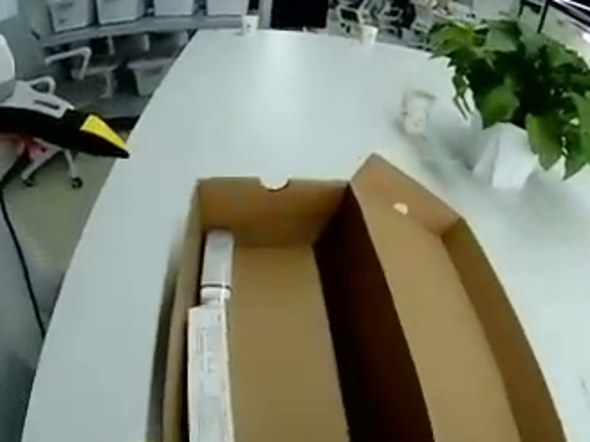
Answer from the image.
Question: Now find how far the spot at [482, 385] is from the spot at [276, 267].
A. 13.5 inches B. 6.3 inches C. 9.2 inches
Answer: C

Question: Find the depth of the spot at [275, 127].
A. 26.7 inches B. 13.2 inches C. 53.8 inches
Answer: A

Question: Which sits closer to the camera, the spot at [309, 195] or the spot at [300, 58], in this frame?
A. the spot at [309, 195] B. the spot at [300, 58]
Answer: A

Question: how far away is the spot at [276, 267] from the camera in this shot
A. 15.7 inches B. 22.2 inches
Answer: A

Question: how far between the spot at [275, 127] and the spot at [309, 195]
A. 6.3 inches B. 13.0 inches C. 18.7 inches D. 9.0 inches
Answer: B

